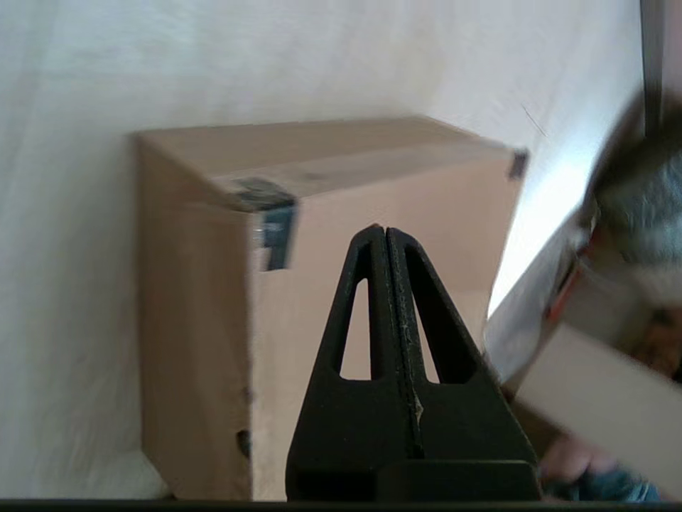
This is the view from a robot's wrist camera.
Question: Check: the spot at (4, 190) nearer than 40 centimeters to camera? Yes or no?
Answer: Yes

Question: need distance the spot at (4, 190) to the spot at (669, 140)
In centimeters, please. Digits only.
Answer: 123.3

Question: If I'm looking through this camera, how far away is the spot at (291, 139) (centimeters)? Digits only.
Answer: 32.7

